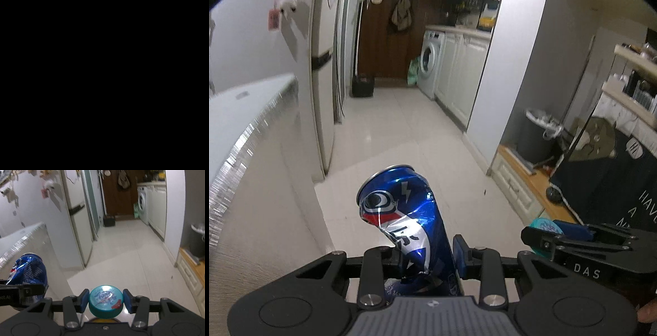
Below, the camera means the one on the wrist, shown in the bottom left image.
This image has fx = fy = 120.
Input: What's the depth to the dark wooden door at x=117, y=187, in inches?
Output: approx. 103.2 in
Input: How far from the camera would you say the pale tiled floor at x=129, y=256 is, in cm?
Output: approx. 145.2 cm
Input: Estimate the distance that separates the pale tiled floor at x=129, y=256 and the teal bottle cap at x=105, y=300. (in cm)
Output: approx. 138.0 cm
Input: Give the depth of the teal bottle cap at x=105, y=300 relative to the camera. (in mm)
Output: approx. 115 mm
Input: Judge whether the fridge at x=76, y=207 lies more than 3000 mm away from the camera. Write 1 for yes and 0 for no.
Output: 0
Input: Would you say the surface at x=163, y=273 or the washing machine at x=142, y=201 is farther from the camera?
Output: the washing machine at x=142, y=201
